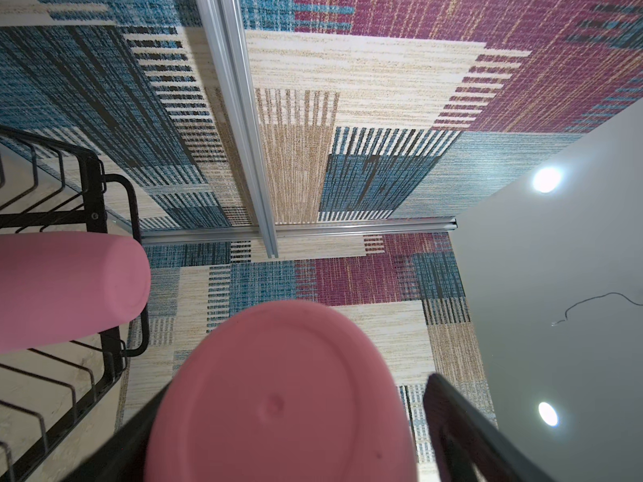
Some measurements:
the point at (447, 370) depth (from camera) (meters)	0.750
estimated depth of the point at (520, 77) (meters)	0.352
camera-to-point at (75, 262) distance (meters)	0.165
depth at the point at (587, 43) (meters)	0.313
camera-nearest of the point at (458, 16) and the point at (431, 418)	point at (431, 418)
range to the point at (259, 311) (meters)	0.076
the point at (587, 43) distance from the point at (520, 77) (meters)	0.062
